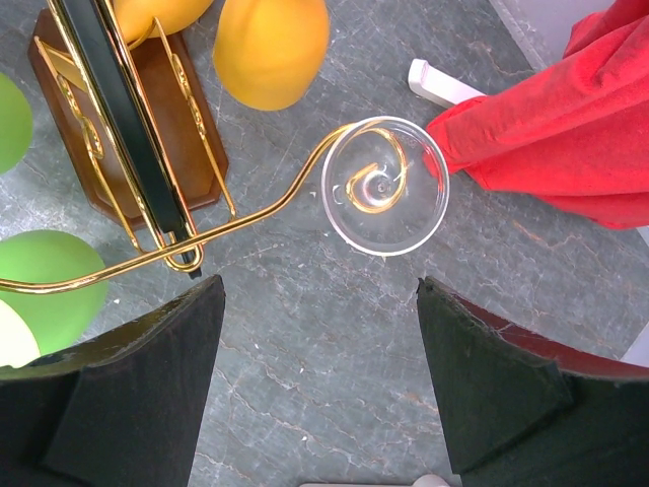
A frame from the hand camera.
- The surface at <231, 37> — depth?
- Maybe 25.9 centimetres.
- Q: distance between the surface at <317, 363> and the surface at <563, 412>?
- approx 41.1 centimetres
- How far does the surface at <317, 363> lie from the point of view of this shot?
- 45.4 centimetres from the camera.
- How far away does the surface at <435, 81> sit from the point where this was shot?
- It's 46.6 centimetres away.
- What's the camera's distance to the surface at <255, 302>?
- It's about 43.1 centimetres away.
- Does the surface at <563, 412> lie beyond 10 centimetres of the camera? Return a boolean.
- false
